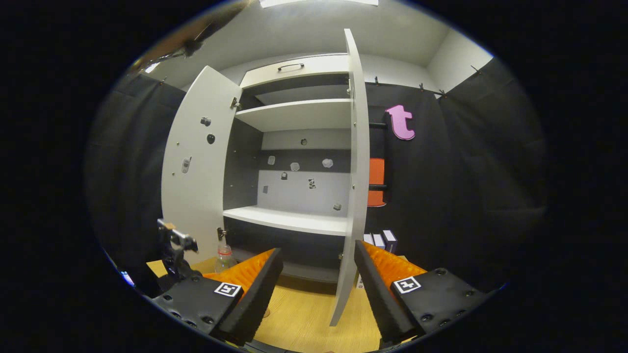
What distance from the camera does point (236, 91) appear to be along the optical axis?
0.53 meters

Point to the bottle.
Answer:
[224,257]

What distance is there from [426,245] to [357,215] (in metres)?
0.95

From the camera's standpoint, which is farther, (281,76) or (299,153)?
(299,153)

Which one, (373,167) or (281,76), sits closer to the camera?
(281,76)

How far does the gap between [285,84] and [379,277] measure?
0.75 m

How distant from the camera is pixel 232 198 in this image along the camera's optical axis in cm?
63.5

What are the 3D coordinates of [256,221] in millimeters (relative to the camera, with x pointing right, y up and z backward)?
(-210, -167, -519)

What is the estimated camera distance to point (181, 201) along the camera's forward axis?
35.0 cm

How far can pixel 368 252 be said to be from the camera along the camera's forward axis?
0.391 ft

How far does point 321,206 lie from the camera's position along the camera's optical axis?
80.3cm

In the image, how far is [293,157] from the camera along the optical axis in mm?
841

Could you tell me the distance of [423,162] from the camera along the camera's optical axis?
2.539ft

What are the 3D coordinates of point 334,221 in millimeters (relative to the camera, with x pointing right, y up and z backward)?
(76, -180, -585)

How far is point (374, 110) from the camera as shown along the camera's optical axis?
33.99 inches

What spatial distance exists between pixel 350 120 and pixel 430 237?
36.09 inches

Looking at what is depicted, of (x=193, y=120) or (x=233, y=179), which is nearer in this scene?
(x=193, y=120)

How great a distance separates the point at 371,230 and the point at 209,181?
864mm
